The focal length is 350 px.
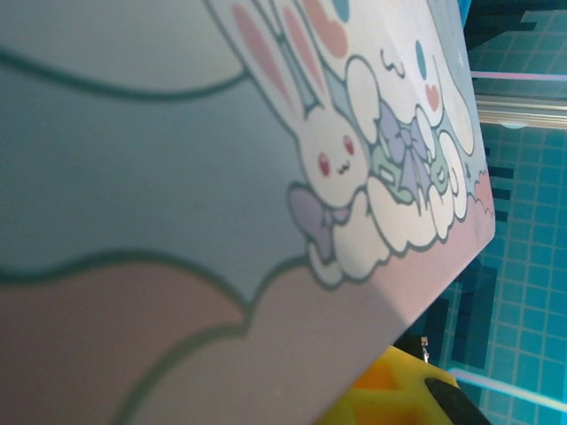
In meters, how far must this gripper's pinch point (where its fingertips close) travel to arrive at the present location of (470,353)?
0.631

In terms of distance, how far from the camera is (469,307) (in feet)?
2.007

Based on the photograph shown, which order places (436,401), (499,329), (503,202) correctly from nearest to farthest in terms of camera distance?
(436,401), (499,329), (503,202)

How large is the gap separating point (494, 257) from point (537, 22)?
380mm

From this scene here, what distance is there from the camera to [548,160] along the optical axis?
0.638 metres

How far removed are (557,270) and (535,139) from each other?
0.817ft

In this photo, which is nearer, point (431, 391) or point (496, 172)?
point (431, 391)

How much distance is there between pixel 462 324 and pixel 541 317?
125mm

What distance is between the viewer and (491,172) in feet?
2.174

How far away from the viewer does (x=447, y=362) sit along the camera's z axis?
59.8cm

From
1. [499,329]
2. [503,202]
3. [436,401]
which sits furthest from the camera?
[503,202]

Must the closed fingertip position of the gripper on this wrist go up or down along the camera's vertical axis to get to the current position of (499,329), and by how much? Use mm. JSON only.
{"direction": "down", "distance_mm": 169}

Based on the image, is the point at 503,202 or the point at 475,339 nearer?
the point at 475,339

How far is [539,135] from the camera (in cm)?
65.4

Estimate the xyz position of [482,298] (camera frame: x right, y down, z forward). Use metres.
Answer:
(0.355, 0.155, 0.610)

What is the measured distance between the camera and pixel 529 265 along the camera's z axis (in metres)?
0.603

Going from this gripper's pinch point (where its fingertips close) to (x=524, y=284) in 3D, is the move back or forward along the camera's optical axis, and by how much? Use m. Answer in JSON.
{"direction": "forward", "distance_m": 0.504}

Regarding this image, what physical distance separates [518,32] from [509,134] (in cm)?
20.9

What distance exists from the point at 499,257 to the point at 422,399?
0.677 m

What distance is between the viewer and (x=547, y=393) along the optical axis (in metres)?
0.547

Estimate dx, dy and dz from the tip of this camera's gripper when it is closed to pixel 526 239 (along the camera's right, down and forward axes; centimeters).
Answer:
(43.7, 1.5, 52.2)

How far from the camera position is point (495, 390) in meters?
0.567

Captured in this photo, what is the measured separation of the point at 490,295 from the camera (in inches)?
23.91

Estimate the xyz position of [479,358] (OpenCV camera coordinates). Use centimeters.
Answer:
(33.7, 25.1, 58.6)

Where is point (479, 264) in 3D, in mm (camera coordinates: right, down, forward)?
(359, 96, 626)

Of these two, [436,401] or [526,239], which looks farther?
[526,239]

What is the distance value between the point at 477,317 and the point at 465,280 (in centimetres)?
6.6
